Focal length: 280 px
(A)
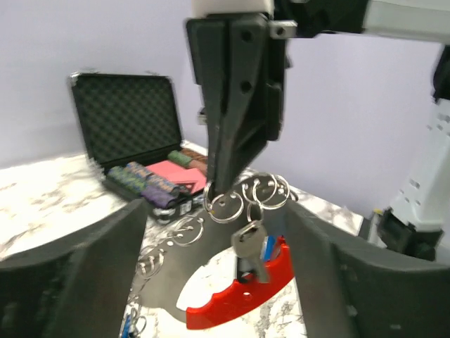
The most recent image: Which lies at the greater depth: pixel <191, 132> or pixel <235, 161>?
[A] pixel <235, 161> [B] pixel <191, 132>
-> [B]
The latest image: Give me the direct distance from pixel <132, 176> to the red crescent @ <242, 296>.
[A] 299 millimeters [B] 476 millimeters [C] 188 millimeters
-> [B]
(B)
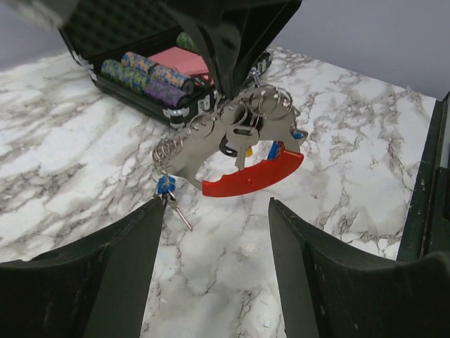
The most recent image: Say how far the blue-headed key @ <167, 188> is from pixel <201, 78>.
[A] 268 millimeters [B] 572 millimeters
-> [A]
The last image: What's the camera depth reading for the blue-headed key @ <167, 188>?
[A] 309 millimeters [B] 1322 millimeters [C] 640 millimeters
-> [A]
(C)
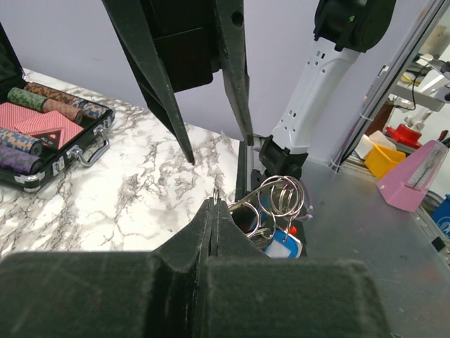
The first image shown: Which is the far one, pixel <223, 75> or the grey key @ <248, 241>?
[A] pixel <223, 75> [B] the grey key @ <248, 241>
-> [A]
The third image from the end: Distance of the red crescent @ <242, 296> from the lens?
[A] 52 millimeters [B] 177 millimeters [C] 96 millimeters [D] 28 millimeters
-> [B]
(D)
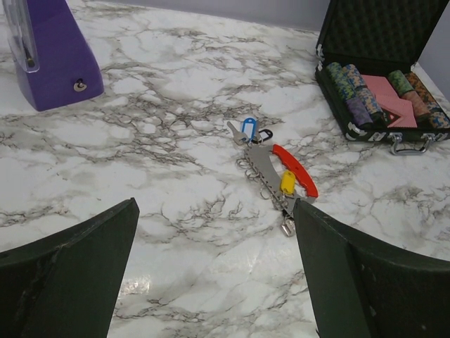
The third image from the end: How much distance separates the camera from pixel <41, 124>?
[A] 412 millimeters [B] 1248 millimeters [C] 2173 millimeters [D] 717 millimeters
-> [A]
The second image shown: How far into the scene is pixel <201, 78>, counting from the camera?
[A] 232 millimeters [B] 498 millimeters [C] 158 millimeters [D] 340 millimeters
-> [B]
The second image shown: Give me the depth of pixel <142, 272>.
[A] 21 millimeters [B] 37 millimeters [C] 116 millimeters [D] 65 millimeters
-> [C]
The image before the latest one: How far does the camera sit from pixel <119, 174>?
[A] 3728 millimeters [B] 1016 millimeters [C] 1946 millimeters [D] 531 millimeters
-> [D]
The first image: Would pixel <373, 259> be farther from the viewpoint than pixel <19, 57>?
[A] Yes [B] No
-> [B]
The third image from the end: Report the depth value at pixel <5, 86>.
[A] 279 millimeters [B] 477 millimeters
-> [B]
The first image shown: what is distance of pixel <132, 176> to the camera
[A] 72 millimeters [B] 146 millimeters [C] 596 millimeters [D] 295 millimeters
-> [C]
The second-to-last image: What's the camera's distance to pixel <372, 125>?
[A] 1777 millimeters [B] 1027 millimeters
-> [B]
